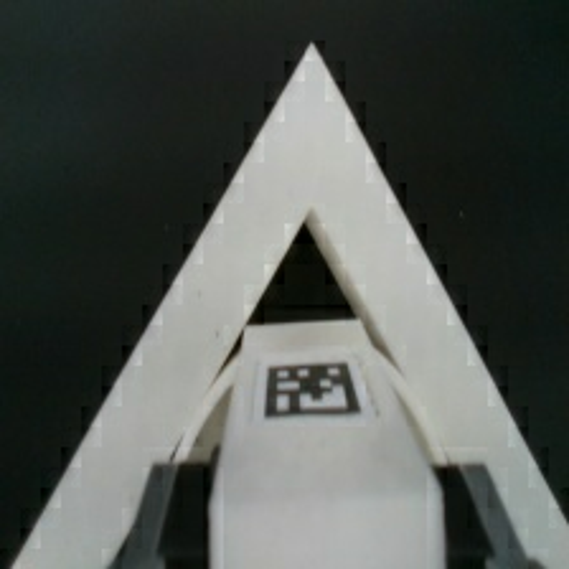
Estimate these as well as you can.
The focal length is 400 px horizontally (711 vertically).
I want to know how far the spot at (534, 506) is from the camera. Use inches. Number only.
5.3
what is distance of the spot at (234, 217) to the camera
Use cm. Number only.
12.1
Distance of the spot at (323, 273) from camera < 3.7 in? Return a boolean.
False
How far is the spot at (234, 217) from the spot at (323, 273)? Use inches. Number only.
1.8
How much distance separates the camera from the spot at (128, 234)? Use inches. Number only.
5.8
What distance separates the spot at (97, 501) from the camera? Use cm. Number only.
11.9
